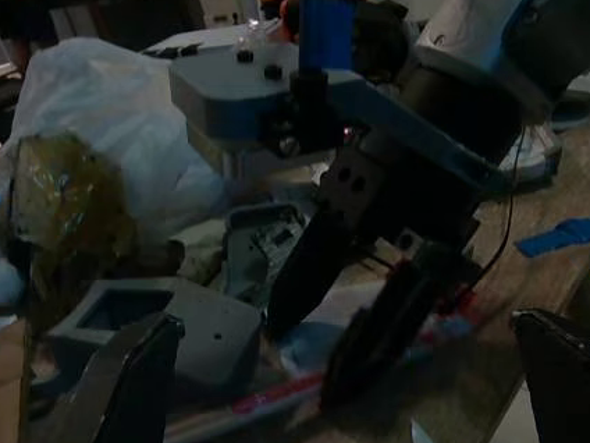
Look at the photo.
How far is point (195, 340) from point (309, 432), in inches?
Approximately 2.4 in.

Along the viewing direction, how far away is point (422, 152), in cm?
Approximately 20.1 cm.

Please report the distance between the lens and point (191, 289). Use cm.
Approximately 26.4 cm.

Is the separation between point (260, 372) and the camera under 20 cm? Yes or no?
No.

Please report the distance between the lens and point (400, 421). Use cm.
Approximately 21.7 cm.

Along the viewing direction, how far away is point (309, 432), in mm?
Approximately 219 mm.

